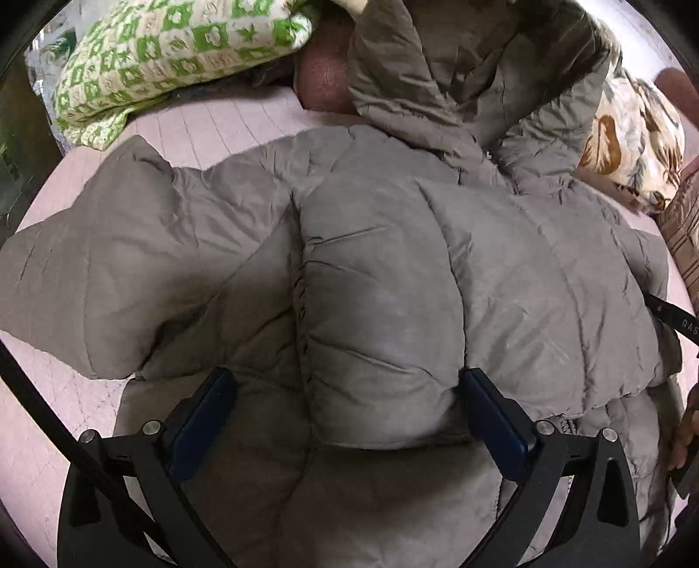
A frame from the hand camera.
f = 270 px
How far does the camera sit from the spot at pixel (420,315) in cm?
about 9.6 cm

Which is the far one, the spot at pixel (292,299) or the spot at pixel (243,470)?
the spot at pixel (292,299)

Compute the depth of the spot at pixel (443,230) in camera coordinates. (Unit: cm)
about 12.0 cm

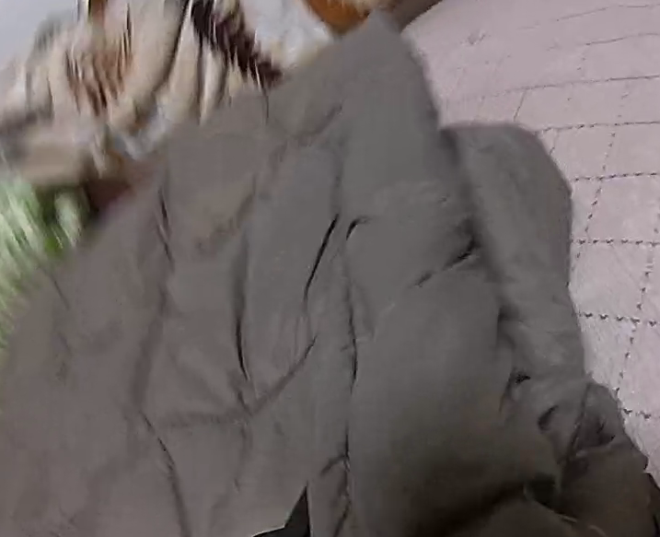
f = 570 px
How far does the camera sit from the spot at pixel (283,344) in cm?
about 17.0 cm

Which is the far one, the spot at pixel (431,224) or the spot at pixel (256,18)?
the spot at pixel (256,18)

Compute the depth of the spot at pixel (17,297) in camera coordinates. (Unit: cm)
about 69.6 cm

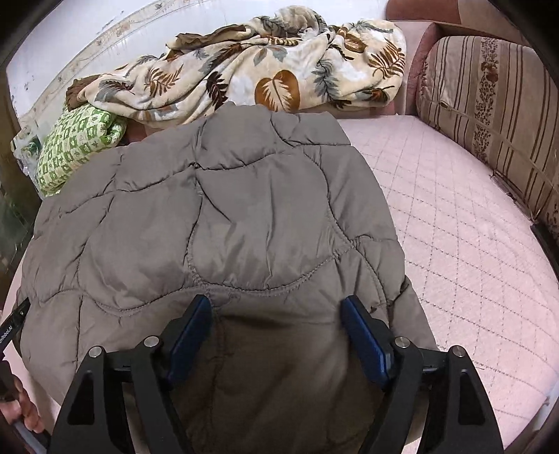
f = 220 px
How far does the camera sit from the spot at pixel (348,356) in cm?
about 8.9 cm

Which is the far one, the spot at pixel (194,316) or the spot at pixel (320,259)?
the spot at pixel (320,259)

Compute the depth of the spot at pixel (355,74) in camera coordinates. (Unit: cm)
about 38.2 cm

